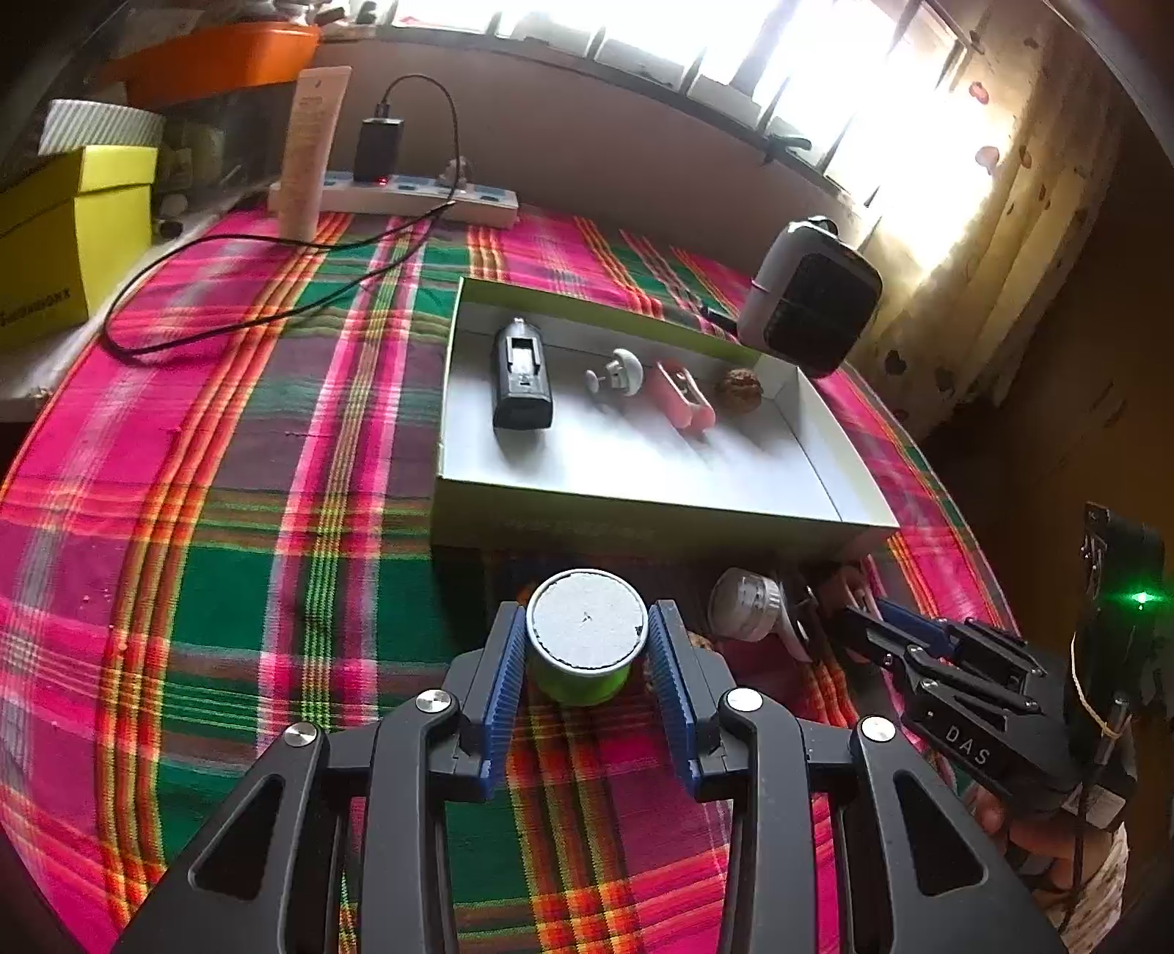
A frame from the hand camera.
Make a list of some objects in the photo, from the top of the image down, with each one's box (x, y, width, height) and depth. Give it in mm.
1. black plastic device: [353, 117, 51, 67]; 297 mm
2. white power strip: [268, 172, 251, 56]; 325 mm
3. black plastic device: [737, 216, 146, 161]; 319 mm
4. shallow cardboard box: [431, 278, 466, 282]; 260 mm
5. black plastic device: [491, 317, 62, 113]; 190 mm
6. white plastic knob: [584, 348, 59, 48]; 233 mm

